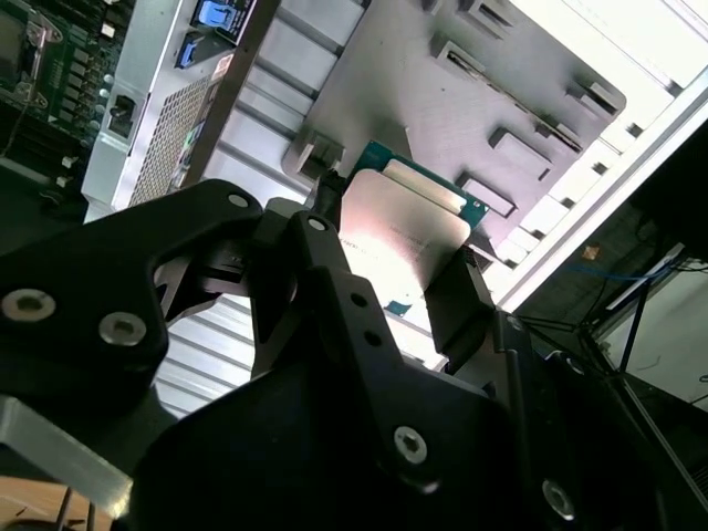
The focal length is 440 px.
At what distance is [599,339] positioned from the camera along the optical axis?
1.379 metres

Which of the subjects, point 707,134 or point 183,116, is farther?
point 707,134

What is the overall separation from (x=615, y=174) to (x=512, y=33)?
6.40 inches

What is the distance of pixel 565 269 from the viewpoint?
138.7 centimetres

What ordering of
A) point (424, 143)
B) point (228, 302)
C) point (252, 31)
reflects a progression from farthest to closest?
point (228, 302) → point (424, 143) → point (252, 31)

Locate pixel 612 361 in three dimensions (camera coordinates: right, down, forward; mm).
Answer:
(817, 308, 1366)

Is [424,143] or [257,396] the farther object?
[424,143]

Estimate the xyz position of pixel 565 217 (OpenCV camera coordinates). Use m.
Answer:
(0.203, -0.044, 0.415)

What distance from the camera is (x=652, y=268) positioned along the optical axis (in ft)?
3.723

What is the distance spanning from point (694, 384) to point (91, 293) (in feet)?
6.247

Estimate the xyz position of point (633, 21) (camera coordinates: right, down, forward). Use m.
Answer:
(0.210, -0.181, 0.325)

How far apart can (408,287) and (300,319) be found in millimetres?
70

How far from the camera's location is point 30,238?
31.5cm

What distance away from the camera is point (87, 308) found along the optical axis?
0.065 metres

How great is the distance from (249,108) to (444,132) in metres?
0.165

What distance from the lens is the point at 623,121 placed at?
366mm

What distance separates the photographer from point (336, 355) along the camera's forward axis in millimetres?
77

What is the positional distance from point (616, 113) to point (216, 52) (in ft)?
0.978

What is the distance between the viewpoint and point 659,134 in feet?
1.221

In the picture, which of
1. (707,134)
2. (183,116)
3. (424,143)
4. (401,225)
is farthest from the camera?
(707,134)

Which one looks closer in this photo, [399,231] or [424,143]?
[399,231]

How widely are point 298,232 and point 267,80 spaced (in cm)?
29.2

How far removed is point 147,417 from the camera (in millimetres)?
64
